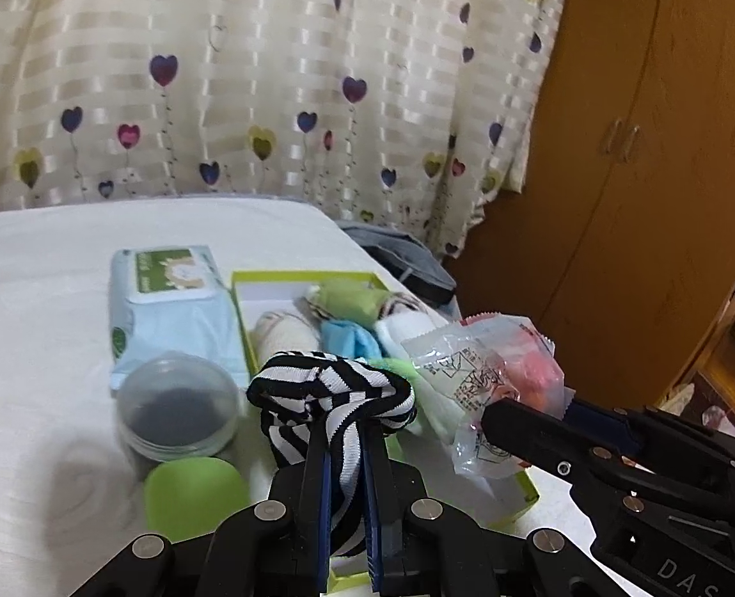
Work out how far the spot at pixel (485, 309) is from the camera's viewpoint. (in inches) 45.6 inches
Depth reading at the spot at pixel (141, 352) (inches)? 8.4 inches
what is distance of the spot at pixel (474, 399) to the camera
(in inches) 5.5 inches
Need depth of the spot at pixel (320, 96) from the camera. (in inches) 29.1 inches
Depth ordering question: the spot at pixel (157, 455) in front of the spot at pixel (380, 184) relative to the camera? Return a boolean. True
At what distance from the camera does the spot at pixel (263, 518) appear (inches)? 2.8 inches
